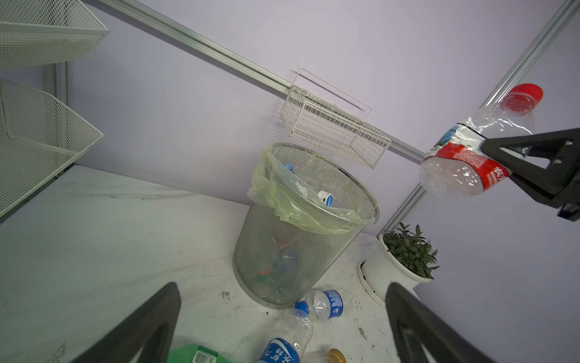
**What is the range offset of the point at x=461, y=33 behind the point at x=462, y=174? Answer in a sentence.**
Measured from the camera, the point at x=461, y=33 sits behind the point at x=462, y=174 by 33.4 cm.

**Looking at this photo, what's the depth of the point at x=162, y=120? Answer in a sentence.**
Measured from the camera, the point at x=162, y=120 is 55.5 cm away.

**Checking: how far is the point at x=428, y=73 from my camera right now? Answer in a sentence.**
The depth of the point at x=428, y=73 is 63.1 cm.

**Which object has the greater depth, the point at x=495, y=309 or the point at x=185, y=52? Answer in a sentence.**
Out of the point at x=495, y=309 and the point at x=185, y=52, the one further from the camera is the point at x=495, y=309.

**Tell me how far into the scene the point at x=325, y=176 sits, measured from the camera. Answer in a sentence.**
The photo places the point at x=325, y=176 at a depth of 54.6 cm.

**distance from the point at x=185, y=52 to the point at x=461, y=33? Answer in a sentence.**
In the real scene, the point at x=185, y=52 and the point at x=461, y=33 are separated by 76.4 cm, point to point.

